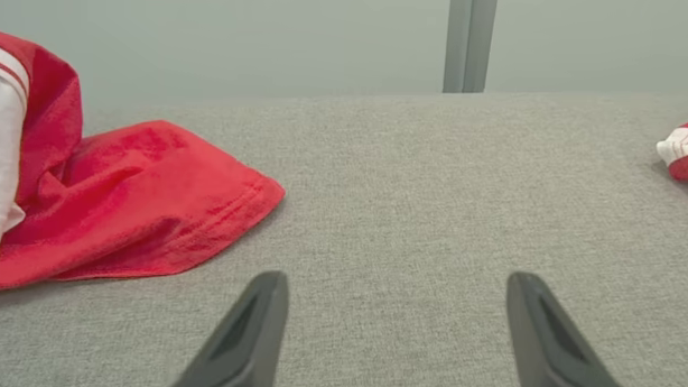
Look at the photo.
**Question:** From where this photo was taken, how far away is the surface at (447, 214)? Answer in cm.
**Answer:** Depth: 32.1 centimeters.

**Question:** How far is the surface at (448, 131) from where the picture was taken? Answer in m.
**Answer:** Around 0.425 meters.

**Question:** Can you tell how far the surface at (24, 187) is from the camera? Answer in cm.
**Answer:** It's 30.7 centimeters away.

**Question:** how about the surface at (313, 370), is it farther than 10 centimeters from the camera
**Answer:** Yes

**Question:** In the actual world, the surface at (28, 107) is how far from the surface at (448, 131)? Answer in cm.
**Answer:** My estimate is 27.6 centimeters.

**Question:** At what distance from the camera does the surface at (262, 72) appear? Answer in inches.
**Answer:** It's about 32.2 inches away.

